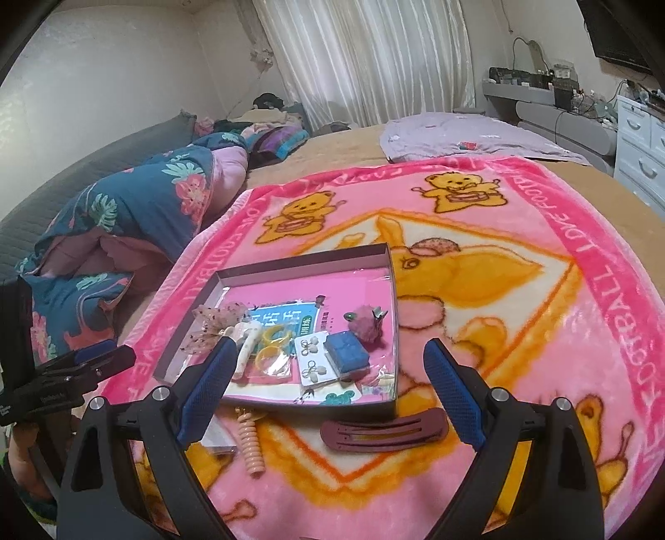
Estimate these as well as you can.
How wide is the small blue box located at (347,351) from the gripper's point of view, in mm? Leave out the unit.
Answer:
33
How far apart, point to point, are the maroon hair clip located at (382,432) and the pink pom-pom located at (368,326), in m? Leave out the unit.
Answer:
0.105
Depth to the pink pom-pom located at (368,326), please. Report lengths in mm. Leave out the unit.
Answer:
249
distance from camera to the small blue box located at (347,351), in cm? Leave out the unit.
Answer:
23.6
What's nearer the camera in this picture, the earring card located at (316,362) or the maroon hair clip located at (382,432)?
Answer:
maroon hair clip
